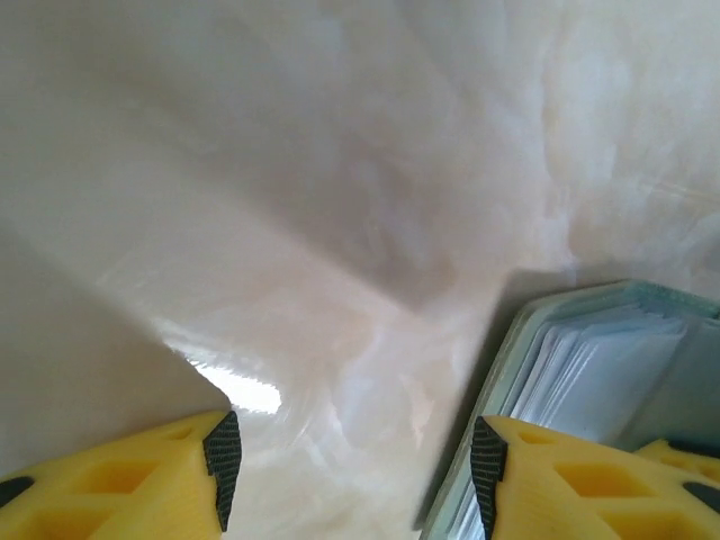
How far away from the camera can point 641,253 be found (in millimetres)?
154

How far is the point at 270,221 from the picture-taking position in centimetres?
7.8

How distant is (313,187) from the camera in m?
0.08

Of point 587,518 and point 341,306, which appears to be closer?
point 587,518

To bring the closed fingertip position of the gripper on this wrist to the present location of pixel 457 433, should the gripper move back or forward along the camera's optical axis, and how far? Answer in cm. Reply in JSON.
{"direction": "forward", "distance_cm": 5.2}

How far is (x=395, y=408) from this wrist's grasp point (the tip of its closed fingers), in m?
0.03

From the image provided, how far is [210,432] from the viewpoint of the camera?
79mm

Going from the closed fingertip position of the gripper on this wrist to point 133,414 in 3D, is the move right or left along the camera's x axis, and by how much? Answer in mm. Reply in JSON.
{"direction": "left", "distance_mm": 42}

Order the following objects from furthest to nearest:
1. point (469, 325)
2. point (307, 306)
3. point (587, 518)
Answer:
point (469, 325), point (307, 306), point (587, 518)

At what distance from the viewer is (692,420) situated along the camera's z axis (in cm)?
16.9

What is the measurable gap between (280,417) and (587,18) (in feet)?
0.36

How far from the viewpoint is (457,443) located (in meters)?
0.15

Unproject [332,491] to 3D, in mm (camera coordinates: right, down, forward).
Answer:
(-6, 61, 124)

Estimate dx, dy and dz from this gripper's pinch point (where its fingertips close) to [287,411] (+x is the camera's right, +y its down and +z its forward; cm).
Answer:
(-1.6, -0.3, 0.7)

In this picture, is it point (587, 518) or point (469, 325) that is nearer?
point (587, 518)

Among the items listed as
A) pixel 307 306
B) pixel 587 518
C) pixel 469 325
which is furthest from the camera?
pixel 469 325

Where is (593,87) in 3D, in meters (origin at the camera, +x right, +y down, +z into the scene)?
(0.057, -0.044, 0.104)

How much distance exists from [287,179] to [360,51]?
0.96 inches

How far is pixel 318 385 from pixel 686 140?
134mm

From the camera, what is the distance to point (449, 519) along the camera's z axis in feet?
0.51

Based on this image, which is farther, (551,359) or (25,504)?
(551,359)

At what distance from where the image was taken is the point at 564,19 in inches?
3.57

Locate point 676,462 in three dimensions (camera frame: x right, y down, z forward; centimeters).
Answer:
(11.9, 6.9, 16.0)

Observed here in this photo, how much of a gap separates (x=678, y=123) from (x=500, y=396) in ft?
0.32

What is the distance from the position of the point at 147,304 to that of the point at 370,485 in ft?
0.30

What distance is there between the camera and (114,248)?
2.64 inches

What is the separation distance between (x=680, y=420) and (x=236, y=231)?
0.617 ft
